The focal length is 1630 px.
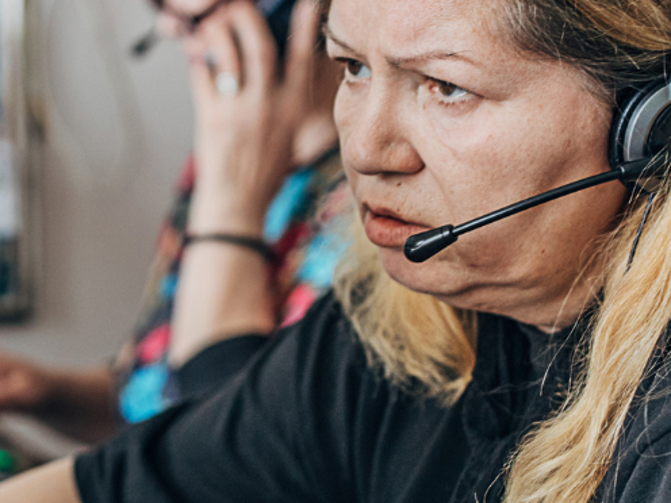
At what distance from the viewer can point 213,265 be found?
1.63 metres

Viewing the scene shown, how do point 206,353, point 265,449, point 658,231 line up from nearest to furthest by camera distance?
point 658,231, point 265,449, point 206,353

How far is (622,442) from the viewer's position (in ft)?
2.48

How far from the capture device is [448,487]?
937 millimetres

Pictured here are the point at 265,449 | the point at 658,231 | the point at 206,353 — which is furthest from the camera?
the point at 206,353

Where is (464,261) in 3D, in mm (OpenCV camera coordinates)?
(62, 5, 820)

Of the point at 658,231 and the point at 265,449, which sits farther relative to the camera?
the point at 265,449

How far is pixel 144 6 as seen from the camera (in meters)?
2.20

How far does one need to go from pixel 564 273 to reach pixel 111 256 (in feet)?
4.83

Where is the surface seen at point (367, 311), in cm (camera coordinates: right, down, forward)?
(2, 4, 102)

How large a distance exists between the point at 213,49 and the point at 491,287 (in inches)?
36.2

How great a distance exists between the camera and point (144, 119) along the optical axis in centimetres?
223

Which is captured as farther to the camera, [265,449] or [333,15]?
[265,449]

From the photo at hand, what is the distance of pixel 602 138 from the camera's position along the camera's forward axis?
79cm

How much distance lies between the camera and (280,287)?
1.65 m

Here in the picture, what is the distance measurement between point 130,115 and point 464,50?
58.9 inches

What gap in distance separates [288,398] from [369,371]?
0.06 m

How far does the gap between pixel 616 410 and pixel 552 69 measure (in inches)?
6.3

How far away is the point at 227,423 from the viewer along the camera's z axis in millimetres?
1040

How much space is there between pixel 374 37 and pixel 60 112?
1429 mm

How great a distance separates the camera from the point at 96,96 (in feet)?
7.20

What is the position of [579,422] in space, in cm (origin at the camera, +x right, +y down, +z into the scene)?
(11, 8, 78)
